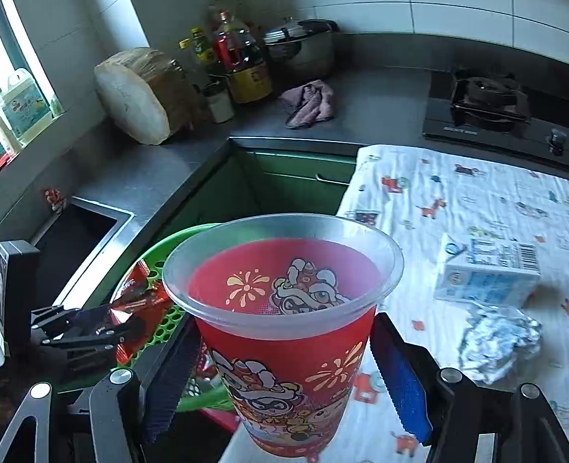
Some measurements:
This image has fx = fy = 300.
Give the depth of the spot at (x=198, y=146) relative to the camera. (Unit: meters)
0.694 m
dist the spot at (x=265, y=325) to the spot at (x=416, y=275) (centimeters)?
28.2 cm
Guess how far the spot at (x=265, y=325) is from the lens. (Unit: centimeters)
7.3 cm
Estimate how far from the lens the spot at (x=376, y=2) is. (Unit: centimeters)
68.7 cm
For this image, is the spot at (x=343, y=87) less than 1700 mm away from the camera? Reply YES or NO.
YES
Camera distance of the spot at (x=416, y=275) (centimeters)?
30.9 cm
